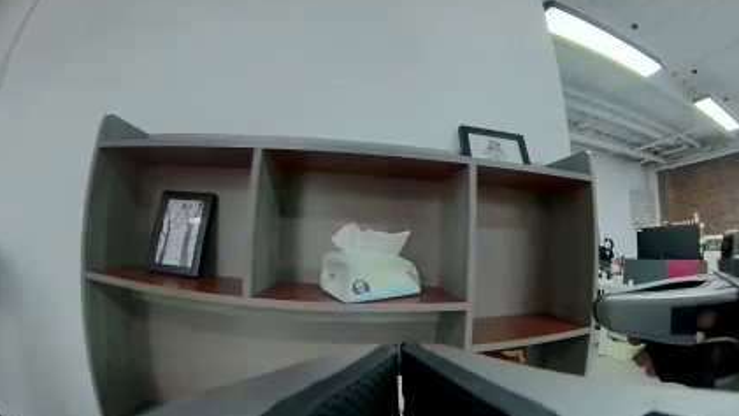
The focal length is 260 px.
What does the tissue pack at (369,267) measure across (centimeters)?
9.8 cm
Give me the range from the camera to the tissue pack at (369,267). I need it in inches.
13.9 in
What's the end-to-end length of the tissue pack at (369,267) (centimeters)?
13.7 cm
